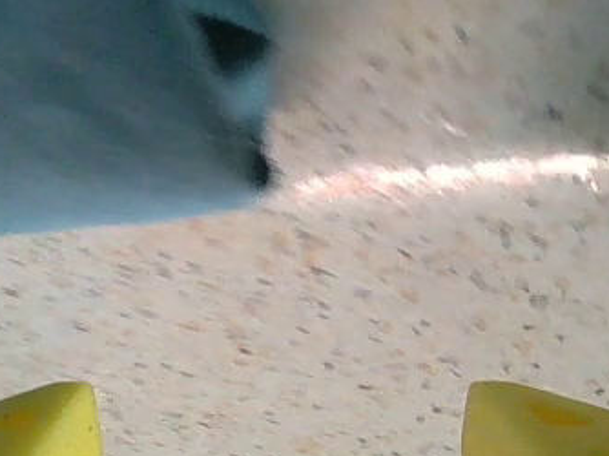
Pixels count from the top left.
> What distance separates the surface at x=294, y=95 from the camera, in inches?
Somewhere near 4.9 in.
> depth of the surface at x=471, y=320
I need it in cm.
Somewhere near 14.1 cm.
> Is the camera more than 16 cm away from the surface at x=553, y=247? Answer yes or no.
no
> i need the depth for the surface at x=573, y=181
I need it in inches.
I'd say 4.5 in.
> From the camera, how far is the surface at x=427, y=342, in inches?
Close to 5.9 in.
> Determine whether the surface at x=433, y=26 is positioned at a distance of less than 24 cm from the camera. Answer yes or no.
yes
